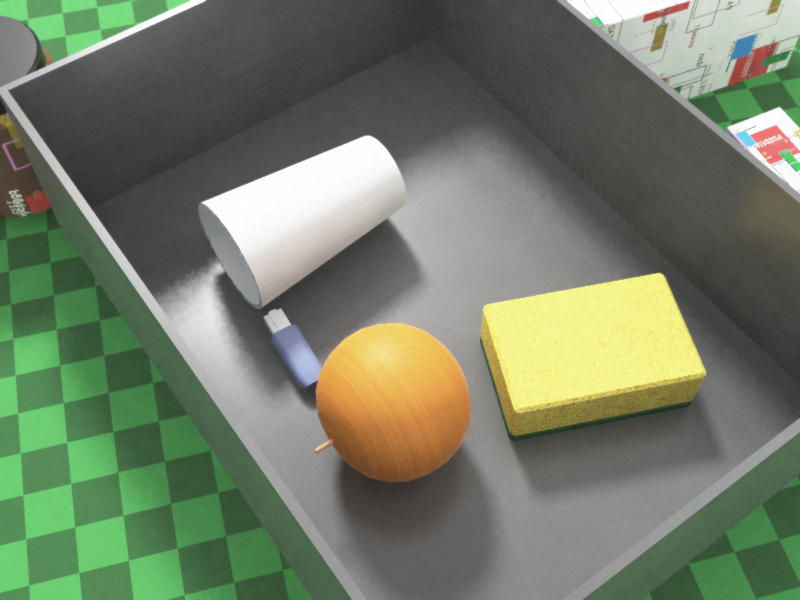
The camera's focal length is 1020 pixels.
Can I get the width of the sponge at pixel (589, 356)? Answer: 3.0 inches
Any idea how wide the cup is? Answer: 2.3 inches
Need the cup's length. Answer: 4.9 inches
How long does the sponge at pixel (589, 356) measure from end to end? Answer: 4.4 inches
